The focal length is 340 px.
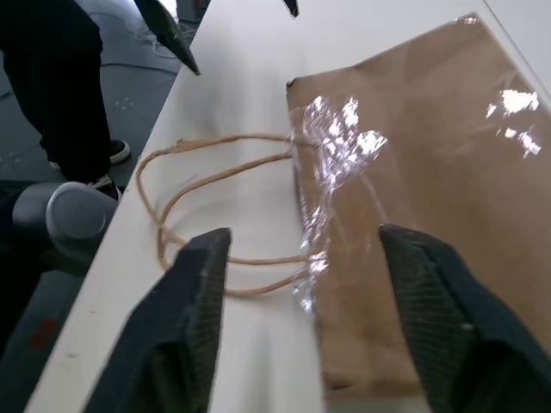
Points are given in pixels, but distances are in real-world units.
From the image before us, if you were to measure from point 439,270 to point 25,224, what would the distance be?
377 millimetres

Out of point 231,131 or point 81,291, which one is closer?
point 81,291

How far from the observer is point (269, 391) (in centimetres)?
17.2

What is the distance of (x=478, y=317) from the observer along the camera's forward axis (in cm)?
6.0

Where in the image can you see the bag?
(430, 206)

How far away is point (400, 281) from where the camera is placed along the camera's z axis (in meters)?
0.09

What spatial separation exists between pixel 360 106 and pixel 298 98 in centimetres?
4.3

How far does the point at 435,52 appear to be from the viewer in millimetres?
202

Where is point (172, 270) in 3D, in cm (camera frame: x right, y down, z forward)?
(-2.1, 1.5, 7.4)

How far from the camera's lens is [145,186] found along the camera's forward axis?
24.7 centimetres

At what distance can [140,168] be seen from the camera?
25.7 centimetres

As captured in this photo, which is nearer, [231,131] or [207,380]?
[207,380]

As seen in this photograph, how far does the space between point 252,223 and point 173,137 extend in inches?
4.10

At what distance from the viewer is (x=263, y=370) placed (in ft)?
0.59

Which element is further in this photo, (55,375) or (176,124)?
(176,124)

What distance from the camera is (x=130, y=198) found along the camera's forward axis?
241 mm

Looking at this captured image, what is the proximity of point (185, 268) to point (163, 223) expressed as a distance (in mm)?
166

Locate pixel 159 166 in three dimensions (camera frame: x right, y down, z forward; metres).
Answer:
(-0.082, -0.028, 0.259)
